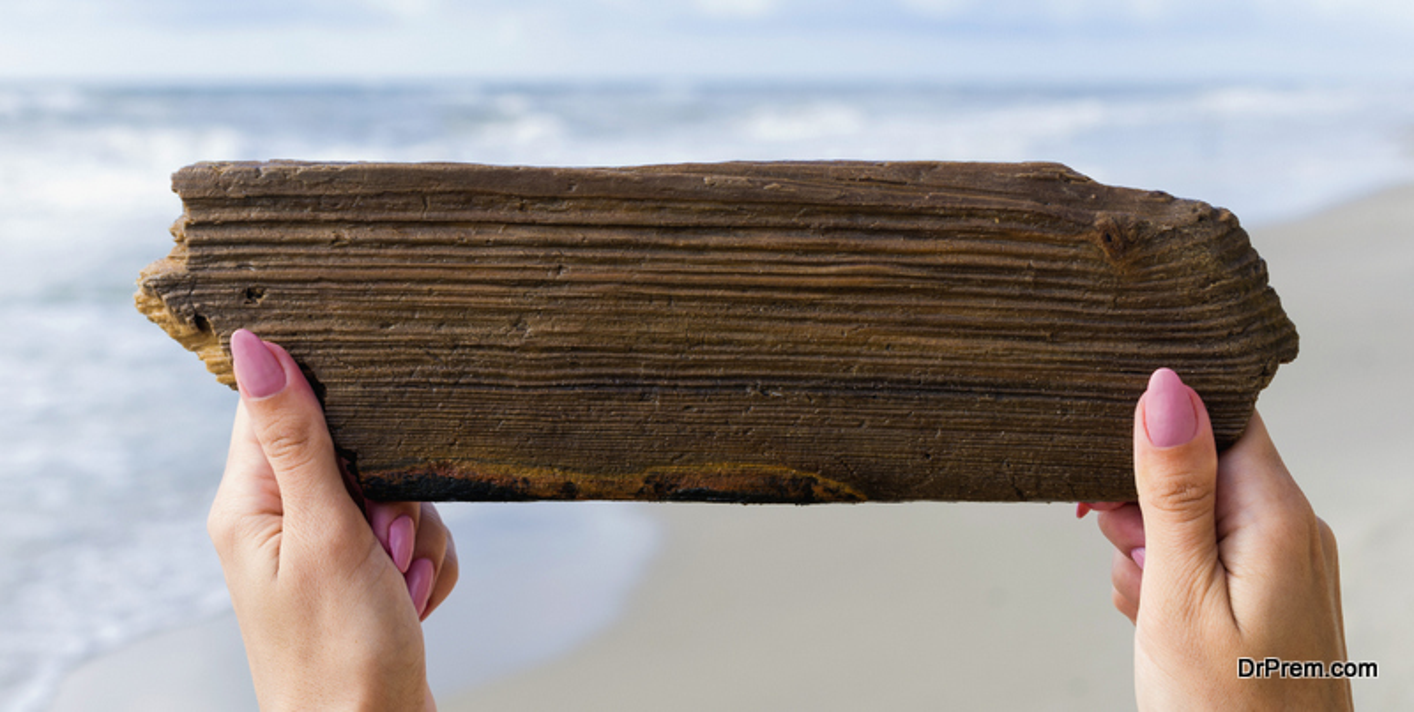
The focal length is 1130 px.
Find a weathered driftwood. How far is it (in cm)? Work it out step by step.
Position in the image: (729, 322)
Opposite edges: (145, 304), (1294, 348)
Span in pixels = √((1294 - 145)² + (348 - 304)²) = 1150 px
Real span ≈ 29.0 cm
Distance from the camera = focal length × real span / span in pixels = 1130 × 29.0 / 1150 = 28.5 cm
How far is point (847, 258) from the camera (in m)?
0.280
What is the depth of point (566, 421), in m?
0.293
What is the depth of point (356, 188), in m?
0.280
